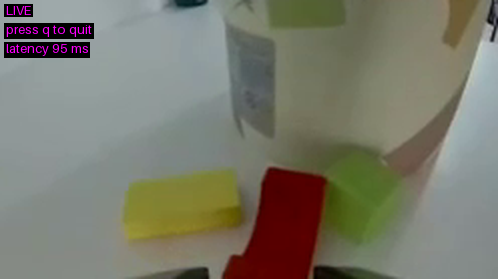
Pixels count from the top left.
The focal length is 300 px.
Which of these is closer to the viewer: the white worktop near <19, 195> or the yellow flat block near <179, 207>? The yellow flat block
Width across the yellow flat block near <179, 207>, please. 3.3 centimetres
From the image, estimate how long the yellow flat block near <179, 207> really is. 6.1 centimetres
